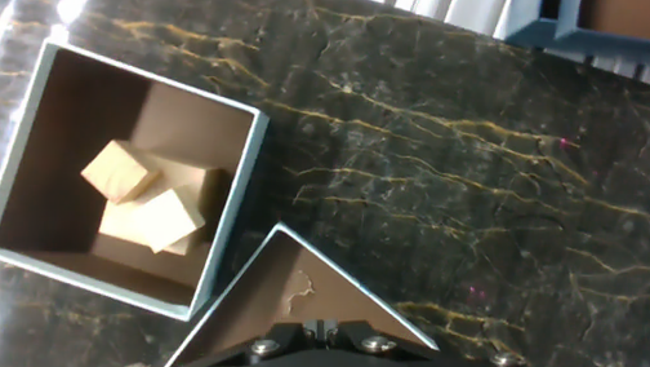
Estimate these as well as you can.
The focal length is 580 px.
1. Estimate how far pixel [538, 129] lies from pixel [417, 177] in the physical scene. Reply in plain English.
~4.0 inches
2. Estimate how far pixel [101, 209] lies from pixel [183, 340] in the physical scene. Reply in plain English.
~4.7 inches
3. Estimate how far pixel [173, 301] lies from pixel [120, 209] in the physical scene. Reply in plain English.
~2.9 inches
